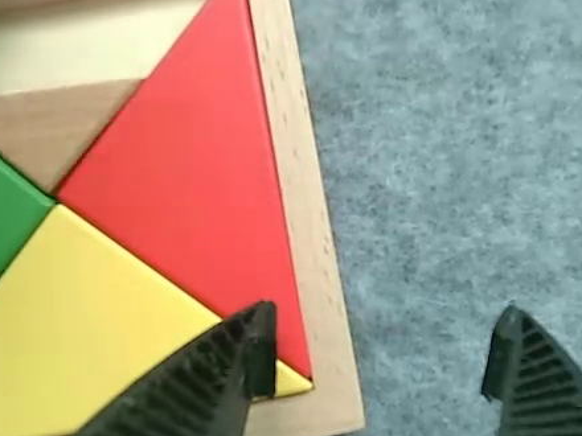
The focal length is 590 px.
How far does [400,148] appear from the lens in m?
0.144

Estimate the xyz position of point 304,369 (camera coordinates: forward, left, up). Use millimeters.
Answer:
(129, -3, -33)

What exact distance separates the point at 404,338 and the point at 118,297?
0.213 feet

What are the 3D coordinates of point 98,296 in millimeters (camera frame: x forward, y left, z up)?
(132, 42, -17)

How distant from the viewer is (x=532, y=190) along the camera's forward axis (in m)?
0.141

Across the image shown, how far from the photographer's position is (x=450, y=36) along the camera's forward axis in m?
0.148

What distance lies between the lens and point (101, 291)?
132mm

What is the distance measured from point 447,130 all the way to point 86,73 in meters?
0.089

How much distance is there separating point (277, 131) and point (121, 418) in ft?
0.232

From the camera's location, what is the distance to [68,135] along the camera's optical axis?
0.138 meters

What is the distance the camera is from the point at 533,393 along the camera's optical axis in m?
0.095

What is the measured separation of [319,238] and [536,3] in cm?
8.2

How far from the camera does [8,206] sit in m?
0.136

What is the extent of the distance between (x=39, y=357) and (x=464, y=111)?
0.112 m

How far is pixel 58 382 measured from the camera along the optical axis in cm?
13.0

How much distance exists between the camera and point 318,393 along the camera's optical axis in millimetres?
128

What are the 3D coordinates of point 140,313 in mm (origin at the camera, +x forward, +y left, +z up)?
(131, 32, -21)

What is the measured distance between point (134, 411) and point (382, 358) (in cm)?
6.3
